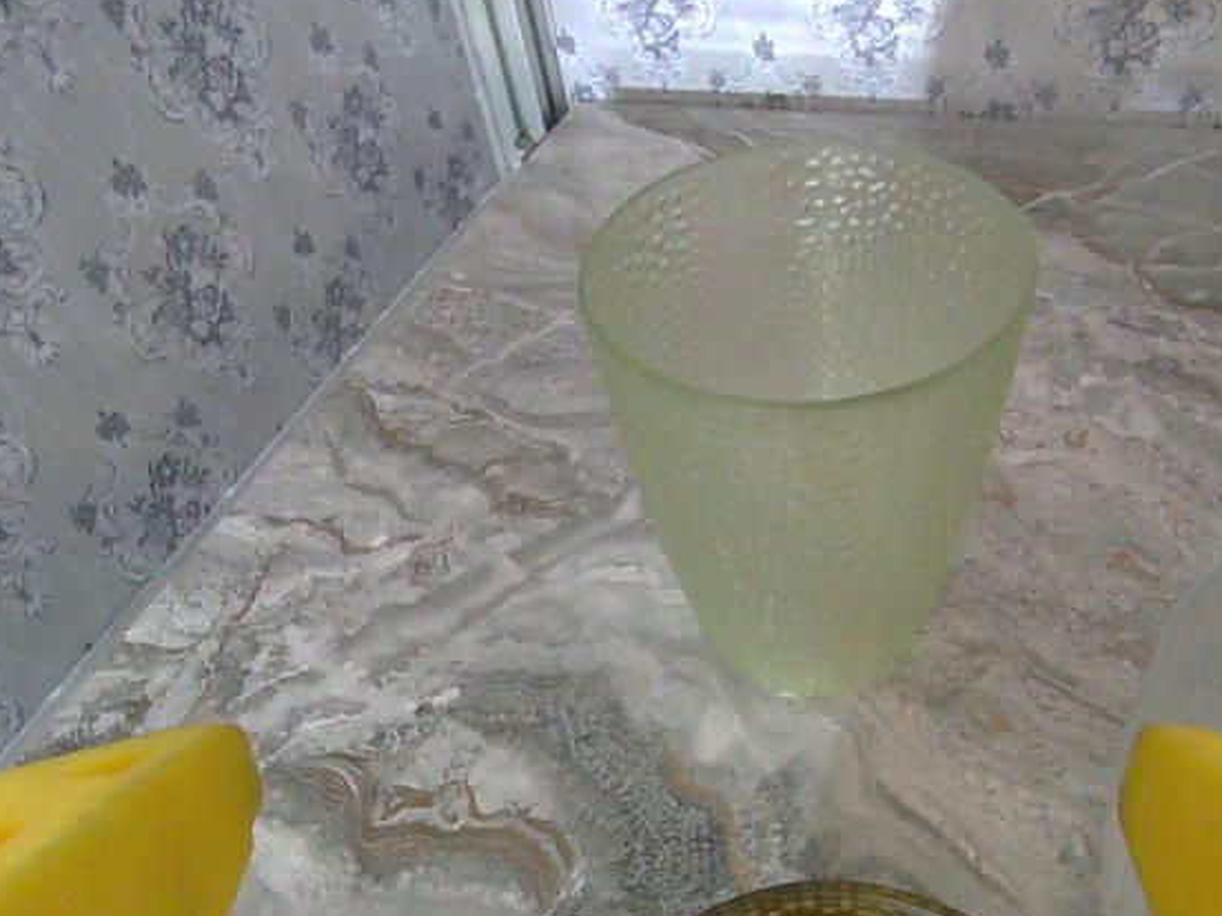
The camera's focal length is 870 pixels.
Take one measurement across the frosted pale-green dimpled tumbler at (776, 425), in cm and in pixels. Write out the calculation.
Real size ≈ 7.2 cm
Edges: (632, 474), (1021, 344)
Size in pixels = sqrt((1021 - 632)^2 + (474 - 344)^2) = 410 px
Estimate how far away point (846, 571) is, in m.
0.161
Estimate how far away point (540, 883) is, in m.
0.195
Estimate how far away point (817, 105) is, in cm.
45.4
